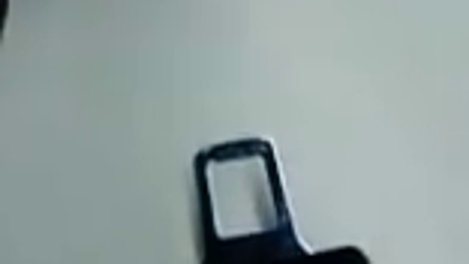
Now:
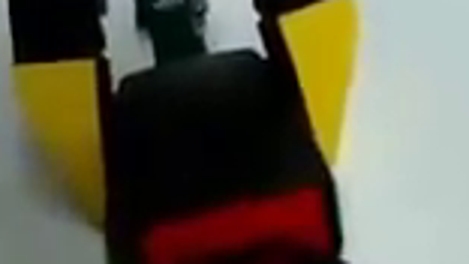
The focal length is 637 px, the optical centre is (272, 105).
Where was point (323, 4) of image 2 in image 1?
out of view
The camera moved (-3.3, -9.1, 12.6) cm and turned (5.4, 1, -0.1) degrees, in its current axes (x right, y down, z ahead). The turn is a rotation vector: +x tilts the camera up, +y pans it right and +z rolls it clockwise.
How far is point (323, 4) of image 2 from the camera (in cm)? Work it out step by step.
Same point in image 1: out of view, so can't triangulate
Estimated depth: about 15.8 cm
